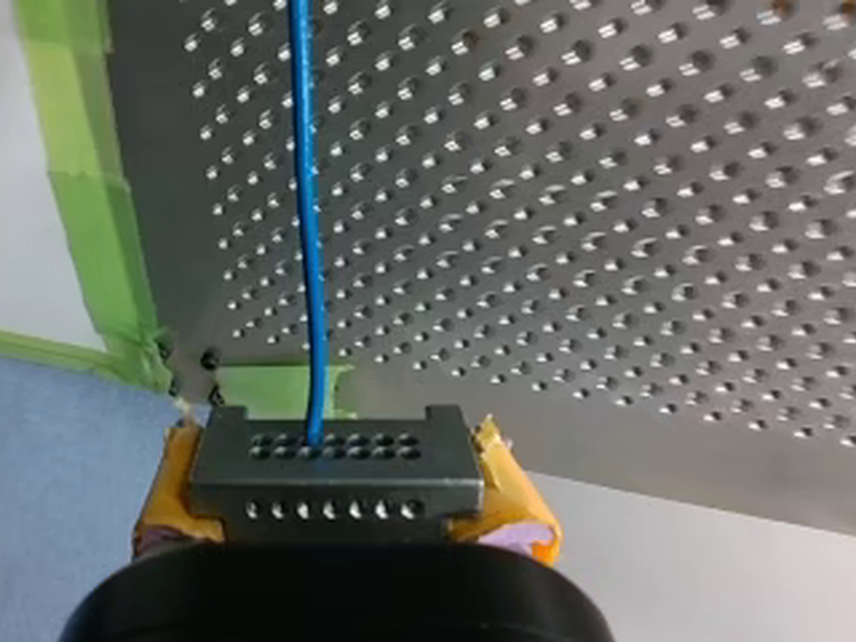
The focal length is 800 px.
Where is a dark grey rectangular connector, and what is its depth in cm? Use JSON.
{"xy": [375, 488], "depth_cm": 11.3}
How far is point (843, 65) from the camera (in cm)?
26.9
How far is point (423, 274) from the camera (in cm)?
38.1
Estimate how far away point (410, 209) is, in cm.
36.1
